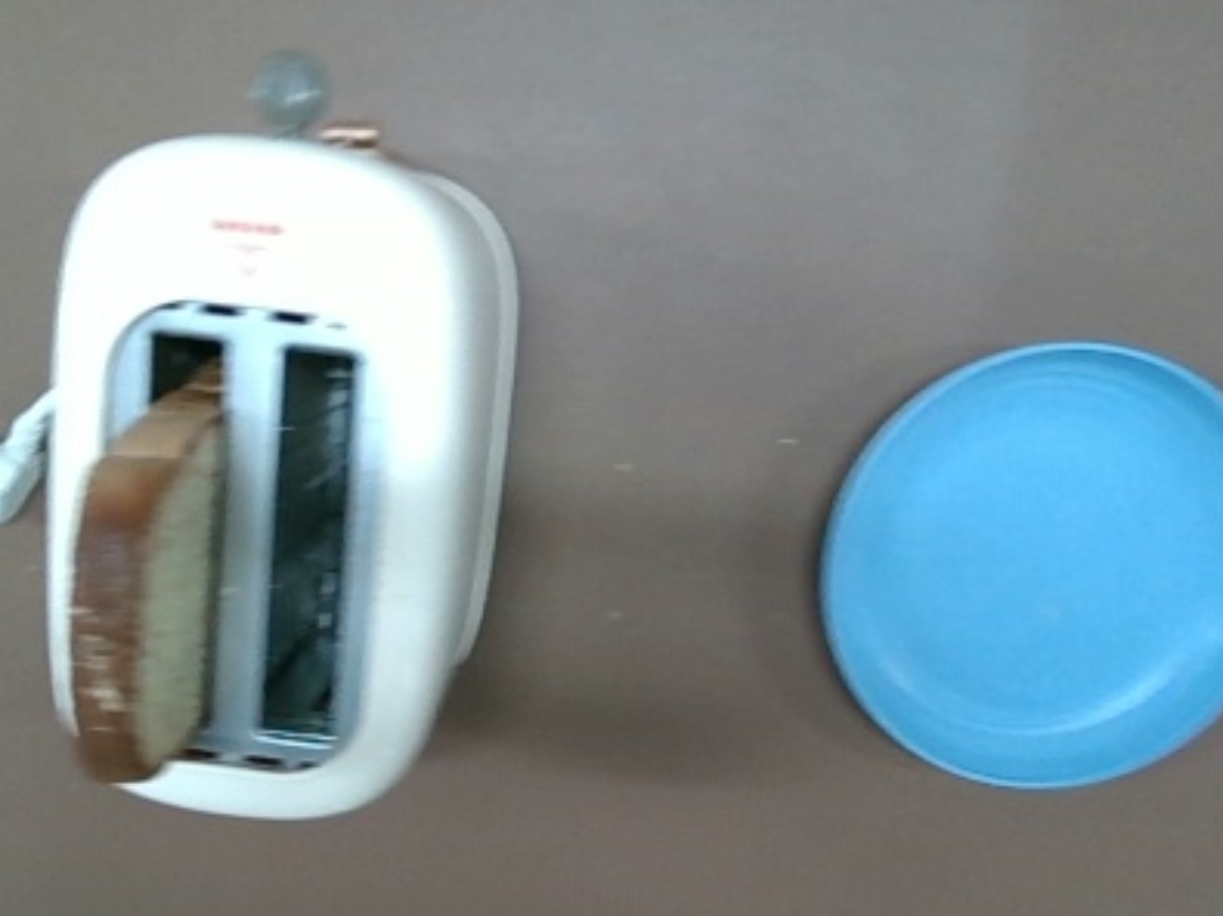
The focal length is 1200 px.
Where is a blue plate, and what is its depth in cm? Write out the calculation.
Location: (1057, 561)
Edge pixels: (1057, 345), (1057, 784)
Size in pixels = 784 - 345 = 439 px
Physical size ≈ 19.7 cm
Depth = focal length · physical size / size in pixels = 1200 · 19.7 / 439 = 53.8 cm
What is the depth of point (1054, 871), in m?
0.57
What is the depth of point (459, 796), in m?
0.58
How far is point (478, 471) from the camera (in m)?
0.43
